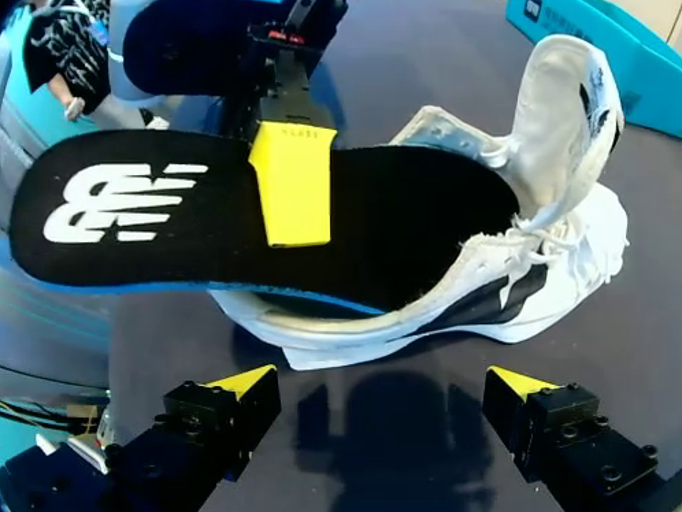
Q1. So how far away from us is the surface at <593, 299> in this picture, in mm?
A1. 167

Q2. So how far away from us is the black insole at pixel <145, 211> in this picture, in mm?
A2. 74

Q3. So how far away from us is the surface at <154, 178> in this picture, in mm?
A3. 77

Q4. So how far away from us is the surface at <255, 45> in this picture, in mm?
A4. 97

